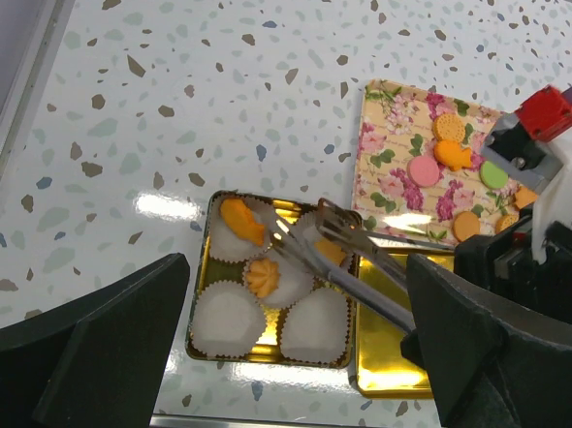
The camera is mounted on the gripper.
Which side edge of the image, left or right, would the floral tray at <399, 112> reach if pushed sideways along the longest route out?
Left.

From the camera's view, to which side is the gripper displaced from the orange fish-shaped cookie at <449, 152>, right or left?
Left.

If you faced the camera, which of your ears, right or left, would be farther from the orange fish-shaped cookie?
Right.

